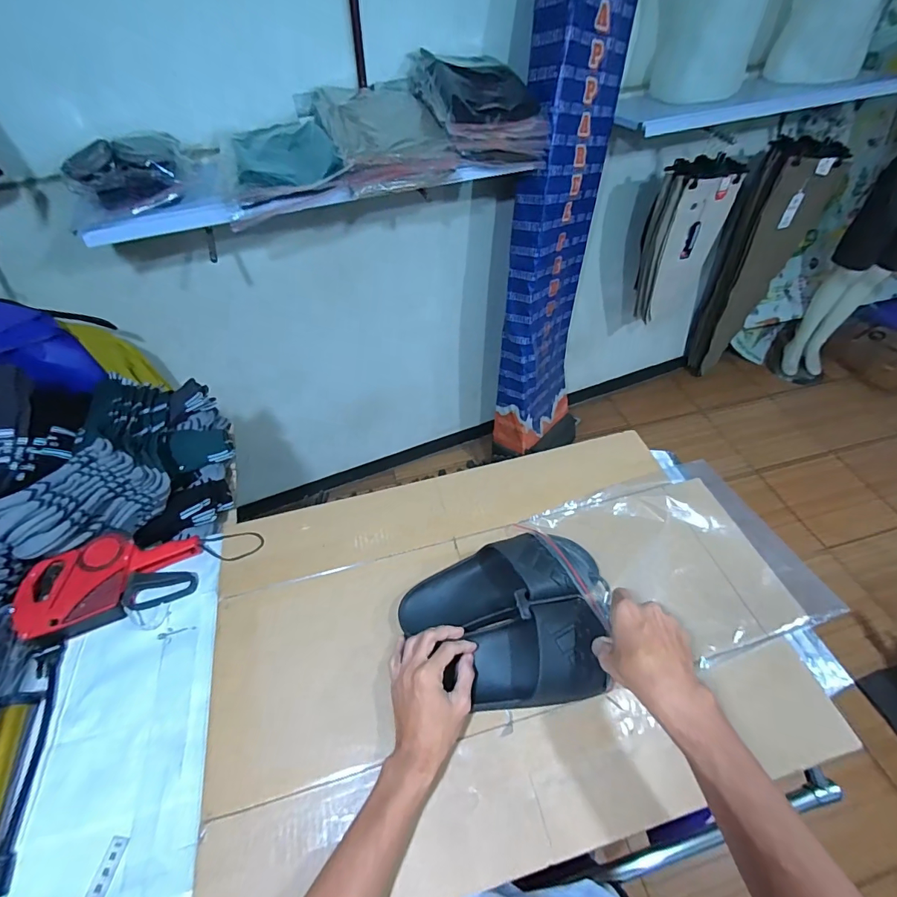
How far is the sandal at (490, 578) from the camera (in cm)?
59.1
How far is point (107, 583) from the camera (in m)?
0.614
